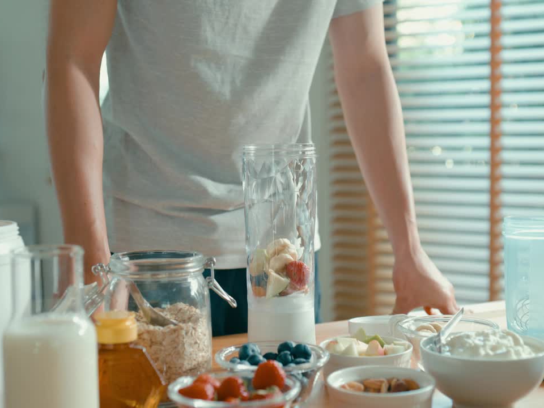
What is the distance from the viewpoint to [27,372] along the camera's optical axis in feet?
2.15

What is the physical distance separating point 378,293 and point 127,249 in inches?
69.4

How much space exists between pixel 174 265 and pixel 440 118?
84.8 inches

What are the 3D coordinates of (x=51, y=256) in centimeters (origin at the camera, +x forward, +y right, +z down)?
(67, -20, 5)

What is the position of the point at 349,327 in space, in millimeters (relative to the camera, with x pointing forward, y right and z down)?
(1060, 115, 183)

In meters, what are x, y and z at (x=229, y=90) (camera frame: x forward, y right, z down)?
(1.32, -0.08, -0.21)

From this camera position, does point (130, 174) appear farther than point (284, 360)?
Yes

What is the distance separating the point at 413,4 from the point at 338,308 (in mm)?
1277

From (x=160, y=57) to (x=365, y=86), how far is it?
465 millimetres

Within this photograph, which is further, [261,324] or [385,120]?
[385,120]

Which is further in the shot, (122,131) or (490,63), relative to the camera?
(490,63)

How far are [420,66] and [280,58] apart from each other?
1.59 meters

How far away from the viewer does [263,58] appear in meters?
1.34

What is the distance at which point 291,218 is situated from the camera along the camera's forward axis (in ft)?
3.22

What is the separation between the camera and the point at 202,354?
2.69 ft

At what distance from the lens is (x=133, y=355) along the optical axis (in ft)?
2.47

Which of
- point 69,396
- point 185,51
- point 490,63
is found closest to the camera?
point 69,396

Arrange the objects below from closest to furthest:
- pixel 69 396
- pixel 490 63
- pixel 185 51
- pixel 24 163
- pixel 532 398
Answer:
pixel 69 396 < pixel 532 398 < pixel 185 51 < pixel 490 63 < pixel 24 163

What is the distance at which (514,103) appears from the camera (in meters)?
2.60

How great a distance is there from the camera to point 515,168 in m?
2.63

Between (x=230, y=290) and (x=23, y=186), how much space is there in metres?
2.93

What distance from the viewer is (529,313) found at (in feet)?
3.37

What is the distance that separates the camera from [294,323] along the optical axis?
3.06 feet
